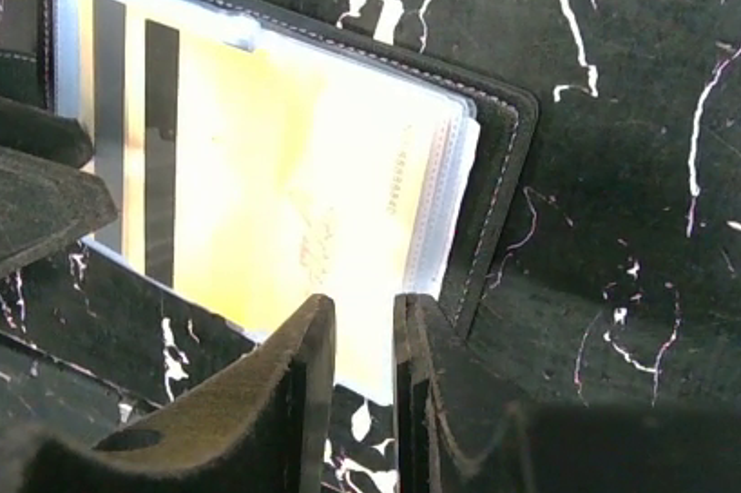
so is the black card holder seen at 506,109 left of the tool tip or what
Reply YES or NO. NO
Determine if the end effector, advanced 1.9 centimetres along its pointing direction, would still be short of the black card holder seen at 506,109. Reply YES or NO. YES
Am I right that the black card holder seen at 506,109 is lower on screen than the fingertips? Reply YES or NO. NO
